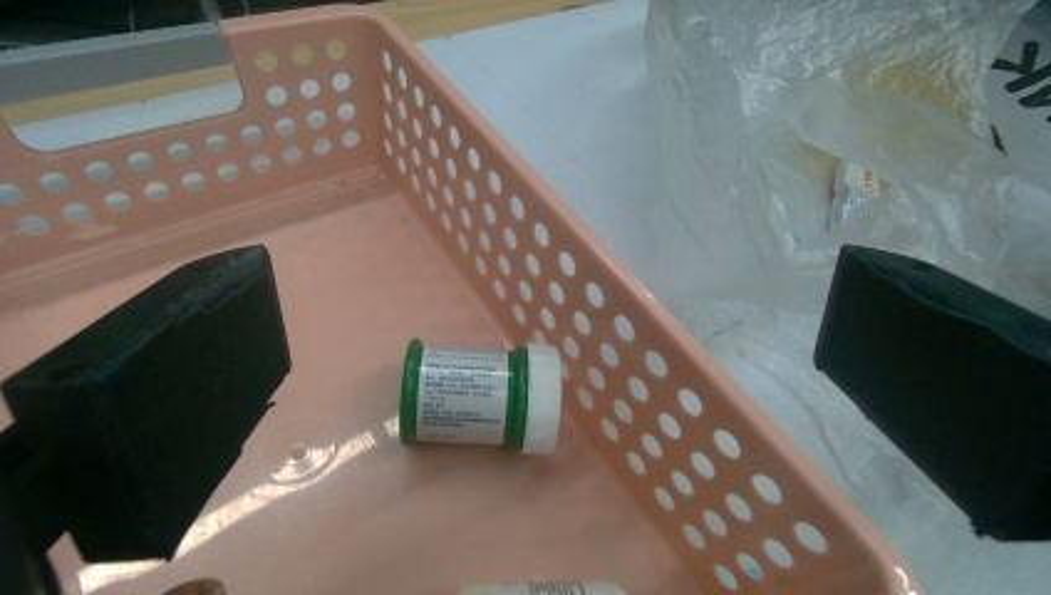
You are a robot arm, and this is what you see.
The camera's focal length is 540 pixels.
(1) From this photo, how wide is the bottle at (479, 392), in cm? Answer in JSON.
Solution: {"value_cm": 3.2}
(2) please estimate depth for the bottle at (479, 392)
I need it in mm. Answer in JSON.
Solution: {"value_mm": 182}
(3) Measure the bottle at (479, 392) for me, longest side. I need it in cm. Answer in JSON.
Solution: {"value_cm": 5.2}
